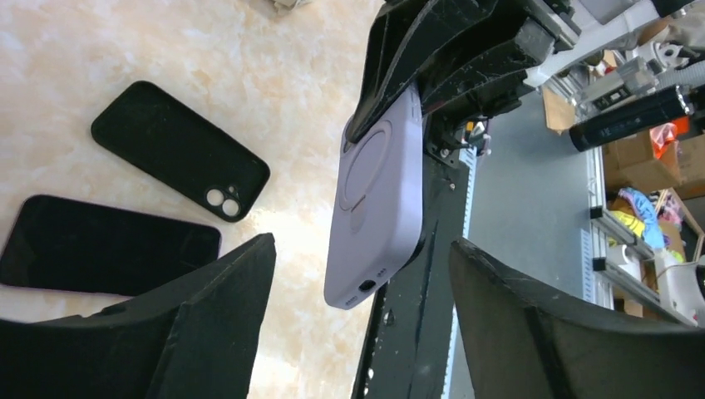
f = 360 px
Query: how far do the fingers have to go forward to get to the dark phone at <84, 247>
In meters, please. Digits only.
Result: 0.070
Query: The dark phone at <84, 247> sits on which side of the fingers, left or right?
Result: left
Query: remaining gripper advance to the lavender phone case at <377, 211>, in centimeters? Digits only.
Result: 1.8
